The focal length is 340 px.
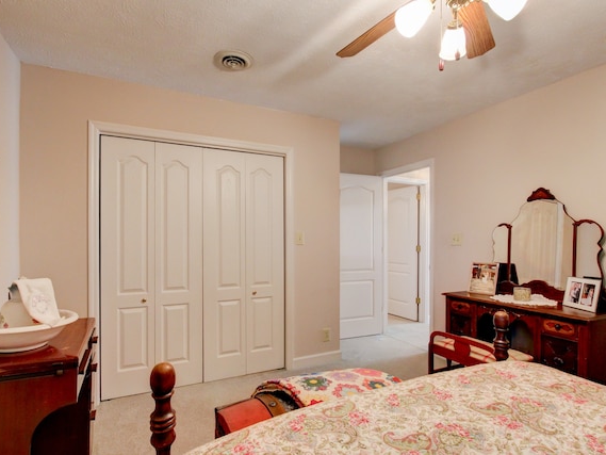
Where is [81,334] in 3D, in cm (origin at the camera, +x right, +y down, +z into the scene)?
(-104, 50, 157)

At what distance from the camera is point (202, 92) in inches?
108

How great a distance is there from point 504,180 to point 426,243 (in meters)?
2.20

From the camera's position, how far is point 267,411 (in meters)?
1.40

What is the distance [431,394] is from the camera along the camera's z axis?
3.87 feet

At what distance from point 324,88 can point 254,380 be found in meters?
2.49

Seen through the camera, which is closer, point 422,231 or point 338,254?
point 338,254

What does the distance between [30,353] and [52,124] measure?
1.75 metres

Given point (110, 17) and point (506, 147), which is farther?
point (506, 147)

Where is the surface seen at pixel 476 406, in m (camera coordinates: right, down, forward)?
(0.54, 0.56, 1.10)

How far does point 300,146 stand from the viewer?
10.8 ft

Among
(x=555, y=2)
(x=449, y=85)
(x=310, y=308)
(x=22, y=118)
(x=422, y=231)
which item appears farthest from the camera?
(x=422, y=231)

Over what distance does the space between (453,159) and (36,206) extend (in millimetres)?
3598

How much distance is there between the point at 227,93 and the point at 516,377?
8.60ft

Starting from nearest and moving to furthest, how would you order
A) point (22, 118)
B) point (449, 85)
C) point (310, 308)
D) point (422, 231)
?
1. point (22, 118)
2. point (449, 85)
3. point (310, 308)
4. point (422, 231)

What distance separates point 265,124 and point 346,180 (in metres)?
1.52

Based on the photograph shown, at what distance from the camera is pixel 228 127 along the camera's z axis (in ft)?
9.67

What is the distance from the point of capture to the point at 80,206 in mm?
2398

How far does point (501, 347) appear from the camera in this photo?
172cm

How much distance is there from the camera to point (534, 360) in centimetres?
243

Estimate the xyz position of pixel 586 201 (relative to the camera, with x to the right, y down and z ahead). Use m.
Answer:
(2.02, -0.18, 2.53)

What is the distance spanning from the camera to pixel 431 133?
3761 millimetres

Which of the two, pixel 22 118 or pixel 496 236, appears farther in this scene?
pixel 496 236
